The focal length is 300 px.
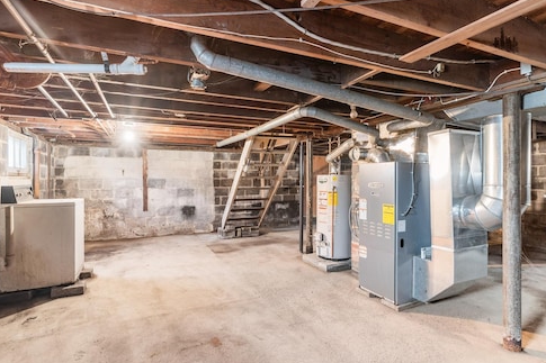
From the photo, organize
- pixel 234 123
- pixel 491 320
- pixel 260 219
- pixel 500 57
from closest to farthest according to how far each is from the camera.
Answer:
pixel 500 57, pixel 491 320, pixel 234 123, pixel 260 219

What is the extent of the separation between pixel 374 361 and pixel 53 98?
3.54 meters

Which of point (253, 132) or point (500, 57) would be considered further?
point (253, 132)

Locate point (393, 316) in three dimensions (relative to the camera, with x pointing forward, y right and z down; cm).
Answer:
(280, 109, 124)

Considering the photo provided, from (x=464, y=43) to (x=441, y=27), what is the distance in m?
0.27

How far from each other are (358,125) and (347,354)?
7.52 feet

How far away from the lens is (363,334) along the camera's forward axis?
2.45 metres

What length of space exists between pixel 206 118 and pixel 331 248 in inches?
98.5

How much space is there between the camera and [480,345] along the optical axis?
7.68 ft

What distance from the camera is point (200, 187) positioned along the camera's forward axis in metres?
6.57

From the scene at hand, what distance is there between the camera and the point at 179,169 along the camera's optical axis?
20.9 feet

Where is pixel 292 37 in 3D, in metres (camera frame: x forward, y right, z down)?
(1.61, 0.10, -0.78)

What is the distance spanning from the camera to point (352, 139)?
3997mm

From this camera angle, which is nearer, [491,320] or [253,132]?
[491,320]

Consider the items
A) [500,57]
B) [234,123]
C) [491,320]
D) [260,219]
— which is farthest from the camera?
[260,219]

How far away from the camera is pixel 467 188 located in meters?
2.84

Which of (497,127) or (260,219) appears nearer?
(497,127)

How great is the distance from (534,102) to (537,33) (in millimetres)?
604

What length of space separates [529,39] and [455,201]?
141 centimetres

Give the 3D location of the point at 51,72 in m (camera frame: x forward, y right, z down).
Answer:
(1.77, -1.38, -0.68)

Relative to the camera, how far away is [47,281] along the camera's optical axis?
9.75 ft

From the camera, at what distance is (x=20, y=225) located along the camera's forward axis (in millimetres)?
2869

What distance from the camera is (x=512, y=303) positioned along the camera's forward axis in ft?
7.61
